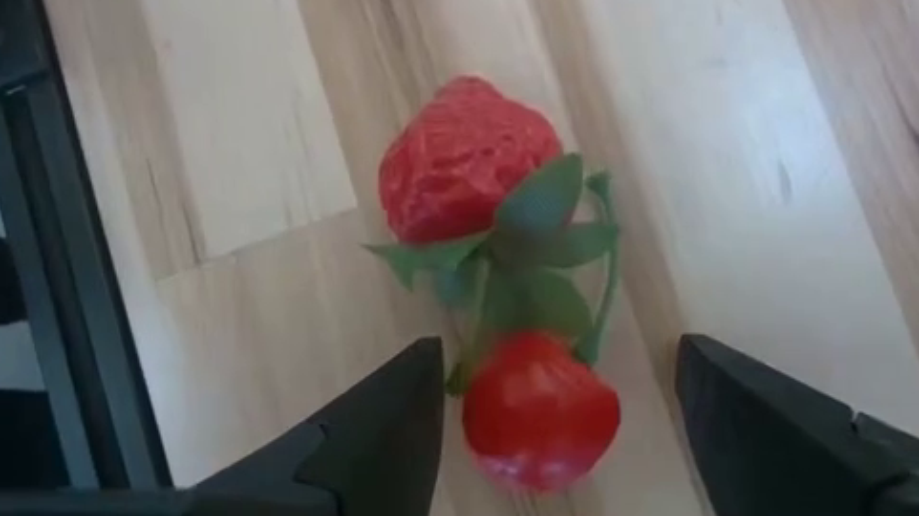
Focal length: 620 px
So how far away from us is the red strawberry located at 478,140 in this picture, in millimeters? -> approx. 90 mm
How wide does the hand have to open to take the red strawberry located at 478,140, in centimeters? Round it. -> approx. 2 cm
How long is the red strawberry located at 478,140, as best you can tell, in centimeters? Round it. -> approx. 3 cm
